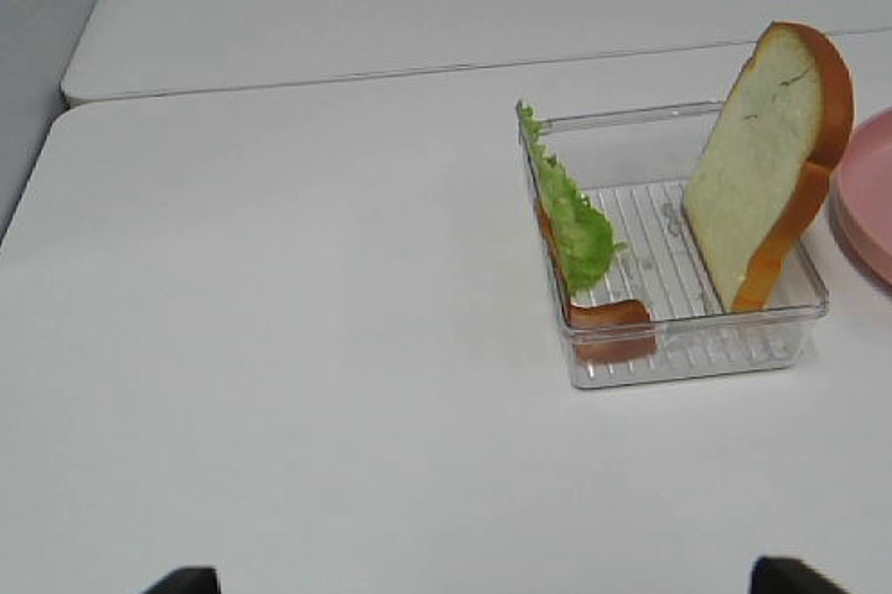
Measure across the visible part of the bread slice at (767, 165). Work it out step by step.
Real size ≈ 13.8 cm
Opposite edges: (714, 286), (825, 37)
Size in the image = √((825 - 714)² + (286 - 37)²) = 273 px
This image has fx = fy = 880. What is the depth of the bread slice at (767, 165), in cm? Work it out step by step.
Depth = focal length · real size / size in the image = 880 · 13.8 / 273 = 44.5 cm
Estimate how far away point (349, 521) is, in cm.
42.6
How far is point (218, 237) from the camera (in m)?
0.57
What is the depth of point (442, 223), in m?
0.57
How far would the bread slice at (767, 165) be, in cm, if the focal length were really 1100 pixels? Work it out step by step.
Depth = focal length · real size / size in the image = 1100 · 13.8 / 273 = 55.6 cm
